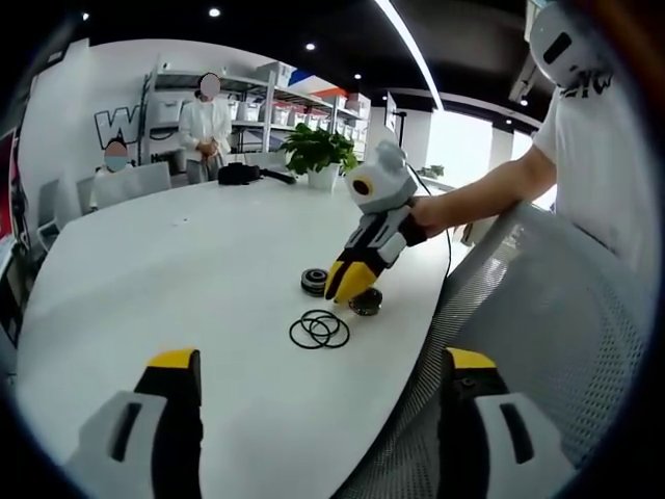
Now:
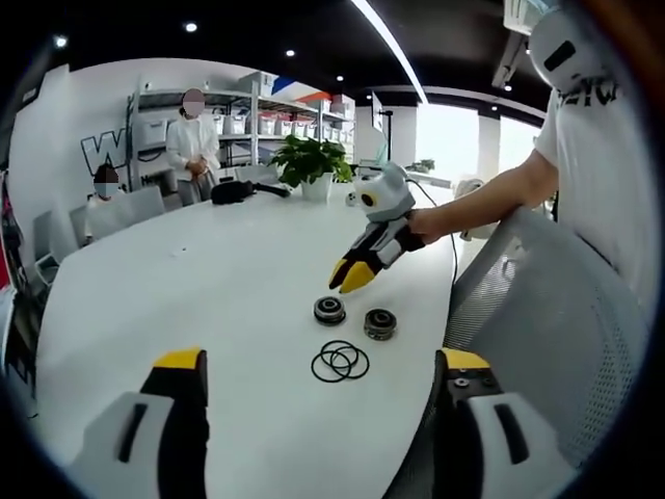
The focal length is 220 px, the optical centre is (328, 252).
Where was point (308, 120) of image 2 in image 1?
[322, 114]
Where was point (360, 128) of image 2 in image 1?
[372, 127]
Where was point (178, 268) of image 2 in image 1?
[176, 236]
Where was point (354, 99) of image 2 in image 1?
[370, 99]
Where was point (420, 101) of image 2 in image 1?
[435, 107]
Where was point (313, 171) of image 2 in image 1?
[320, 159]
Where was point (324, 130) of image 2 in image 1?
[337, 126]
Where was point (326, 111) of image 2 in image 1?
[341, 108]
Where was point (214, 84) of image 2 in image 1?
[232, 70]
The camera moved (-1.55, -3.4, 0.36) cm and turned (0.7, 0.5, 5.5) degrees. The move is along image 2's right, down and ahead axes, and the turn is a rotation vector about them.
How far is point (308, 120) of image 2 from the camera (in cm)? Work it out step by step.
Same point in image 1: (322, 114)
Lens distortion: too large to triangulate
Estimated depth ≈ 357.5 cm
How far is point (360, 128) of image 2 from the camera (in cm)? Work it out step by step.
Same point in image 1: (372, 127)
Lens distortion: too large to triangulate
Estimated depth ≈ 531.1 cm
